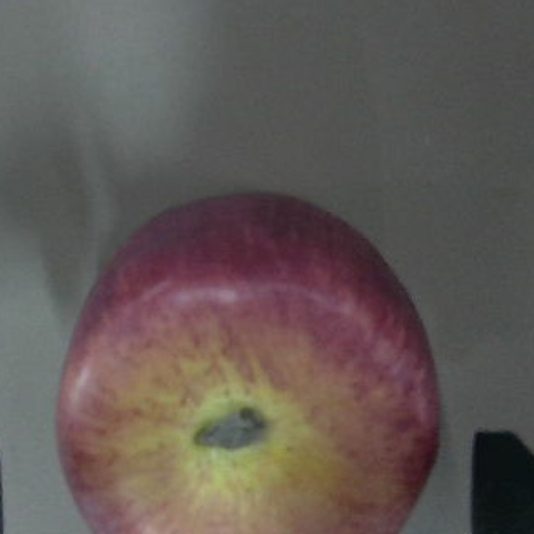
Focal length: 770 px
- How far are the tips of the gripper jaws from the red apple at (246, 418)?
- 3.5 centimeters, roughly.
